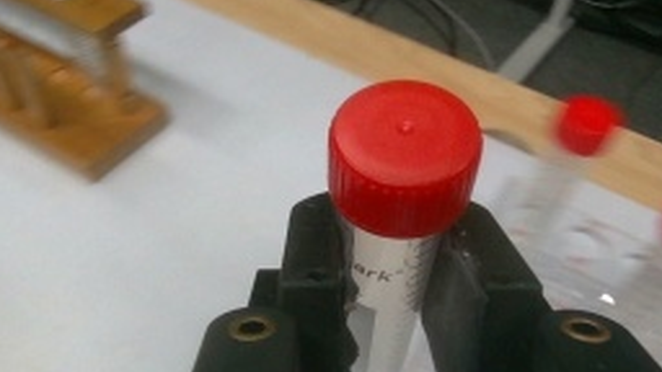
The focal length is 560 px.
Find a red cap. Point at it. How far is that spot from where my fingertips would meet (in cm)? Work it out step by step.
Where the fingertips would meet: at (374, 243), depth ≈ 11.2 cm
Red cap: at (404, 140), depth ≈ 6.8 cm
Ahead = object depth - fingertip depth = 6.8 - 11.2 = -4.4 cm
Right of the fingertips ≈ 0.0 cm
Down from the fingertips ≈ -1.5 cm
Total distance = sqrt(ahead^2 + right^2 + down^2) = sqrt((-4.4)^2 + 0.0^2 + (-1.5)^2) = 4.6 cm
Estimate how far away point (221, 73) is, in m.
0.404
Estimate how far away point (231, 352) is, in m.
0.066
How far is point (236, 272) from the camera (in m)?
0.294
